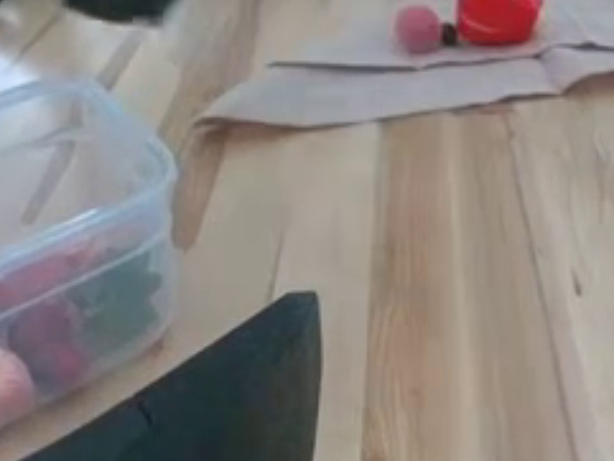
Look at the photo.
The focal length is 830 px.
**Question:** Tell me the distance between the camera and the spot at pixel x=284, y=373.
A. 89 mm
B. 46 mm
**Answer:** A

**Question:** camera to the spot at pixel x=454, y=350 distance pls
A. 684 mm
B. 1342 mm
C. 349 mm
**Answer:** C

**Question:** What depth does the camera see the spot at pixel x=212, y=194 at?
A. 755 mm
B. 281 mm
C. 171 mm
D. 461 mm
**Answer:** D

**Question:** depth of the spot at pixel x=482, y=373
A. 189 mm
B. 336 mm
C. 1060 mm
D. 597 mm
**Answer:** B

